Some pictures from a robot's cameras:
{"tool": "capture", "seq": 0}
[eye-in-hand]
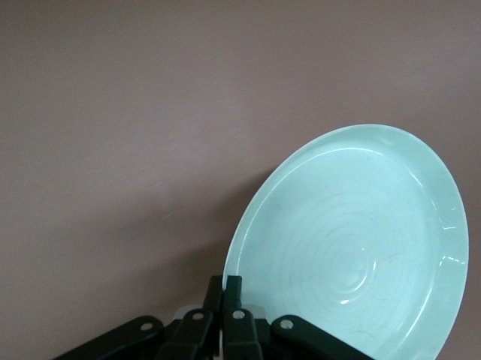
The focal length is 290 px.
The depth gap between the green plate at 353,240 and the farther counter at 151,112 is 7.1 centimeters.
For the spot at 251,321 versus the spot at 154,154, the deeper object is the spot at 154,154.
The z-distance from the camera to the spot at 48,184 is 23.9 centimeters.
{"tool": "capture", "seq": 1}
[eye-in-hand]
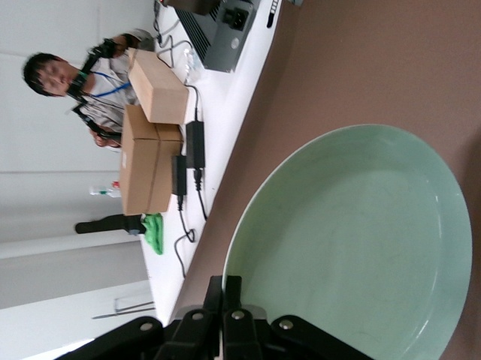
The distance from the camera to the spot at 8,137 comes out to 167.0 centimeters.
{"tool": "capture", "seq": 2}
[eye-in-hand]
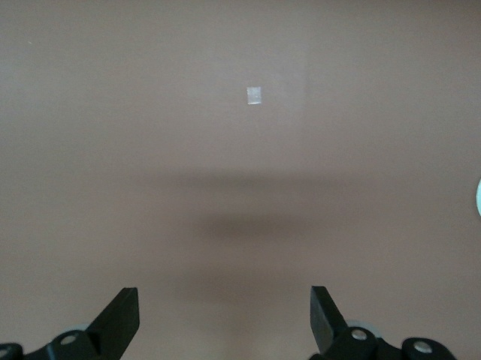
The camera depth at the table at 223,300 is 61.9 centimeters.
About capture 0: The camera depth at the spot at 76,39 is 24.0 centimeters.
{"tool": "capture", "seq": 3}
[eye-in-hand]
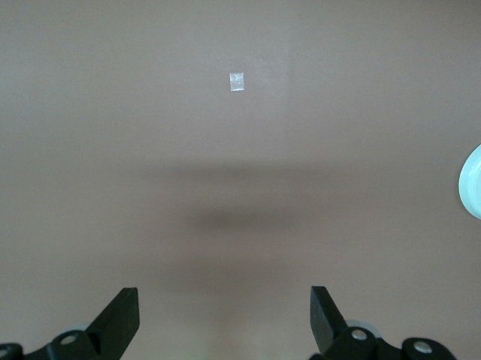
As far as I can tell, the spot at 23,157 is 55.1 centimeters from the camera.
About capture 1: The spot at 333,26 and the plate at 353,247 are 25.2 centimeters apart.
